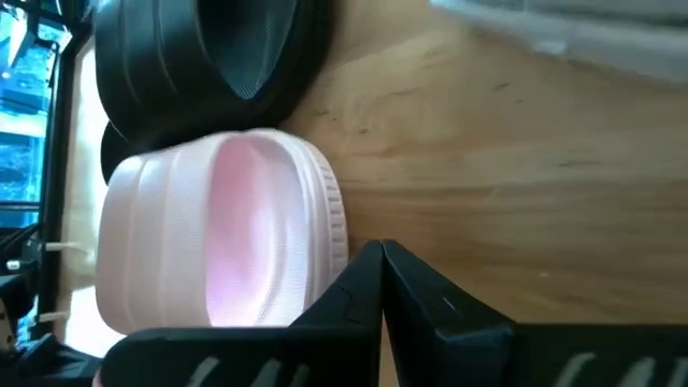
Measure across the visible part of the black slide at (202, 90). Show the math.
True span ≈ 11.7 cm
Edge pixels: (98, 90), (304, 90)
Apparent span = 304 - 98 = 206 px
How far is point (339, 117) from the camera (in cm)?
16.7
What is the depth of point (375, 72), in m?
0.155
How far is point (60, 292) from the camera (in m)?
0.531
